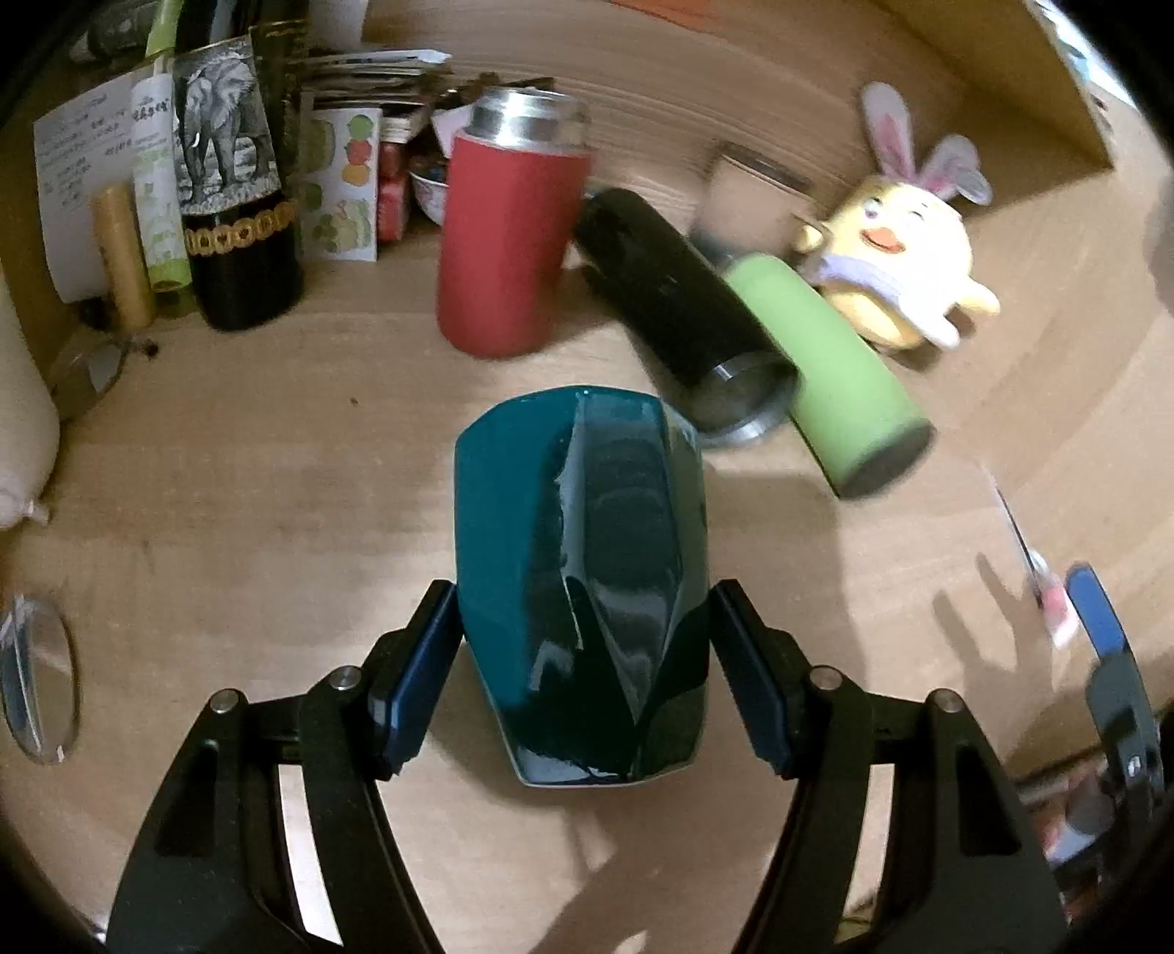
If the green tumbler and the red flask at [507, 235] traded places in a tray, with the green tumbler moving to where the red flask at [507, 235] is, which way in the image would the green tumbler move, left or right?
left
Is it true that the glossy teal faceted cup is closer to the camera than the yellow plush chick?
yes
If the red flask at [507, 235] and the yellow plush chick traded places, would the red flask at [507, 235] then be on the left or right of the yellow plush chick in the photo?
right
If the glossy teal faceted cup is tapped gently on its left side as the camera sees it, so it shifts a bit, are the green tumbler and the glossy teal faceted cup closer together or further apart afterwards?
closer together
If the yellow plush chick's image x-coordinate (increasing rightward) were mistakenly reported using the black flask at [683, 315]'s, would the value be too small or too large?
too small
